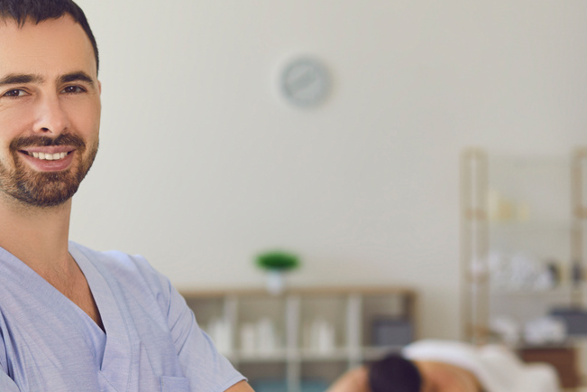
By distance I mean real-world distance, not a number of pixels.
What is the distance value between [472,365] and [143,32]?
9.77ft

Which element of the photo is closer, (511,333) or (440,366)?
(440,366)

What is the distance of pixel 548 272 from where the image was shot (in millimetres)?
5698

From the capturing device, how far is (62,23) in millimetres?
1022

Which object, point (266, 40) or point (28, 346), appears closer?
point (28, 346)

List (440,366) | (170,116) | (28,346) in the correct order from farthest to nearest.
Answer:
(170,116) > (440,366) > (28,346)

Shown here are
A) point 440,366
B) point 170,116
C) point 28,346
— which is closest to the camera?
point 28,346

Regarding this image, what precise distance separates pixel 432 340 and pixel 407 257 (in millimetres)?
552

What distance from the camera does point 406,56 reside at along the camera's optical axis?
5.79m

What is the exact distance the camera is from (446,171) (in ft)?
19.2

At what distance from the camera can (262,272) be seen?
5.58m

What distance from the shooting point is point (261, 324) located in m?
5.32

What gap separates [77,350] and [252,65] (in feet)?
15.4

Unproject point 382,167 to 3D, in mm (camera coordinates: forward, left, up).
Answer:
(5748, -539, 172)

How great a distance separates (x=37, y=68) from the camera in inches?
39.0

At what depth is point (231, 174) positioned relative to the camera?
554 cm

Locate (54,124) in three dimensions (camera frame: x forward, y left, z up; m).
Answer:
(0.99, 0.26, 0.08)

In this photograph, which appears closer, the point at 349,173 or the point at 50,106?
the point at 50,106

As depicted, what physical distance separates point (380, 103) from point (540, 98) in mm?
1037

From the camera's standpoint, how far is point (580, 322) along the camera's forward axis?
18.5 ft

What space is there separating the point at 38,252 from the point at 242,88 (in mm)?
4567

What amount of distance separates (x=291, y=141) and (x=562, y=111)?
5.72ft

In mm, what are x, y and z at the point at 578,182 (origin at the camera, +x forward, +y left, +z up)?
(6016, -1773, 80)
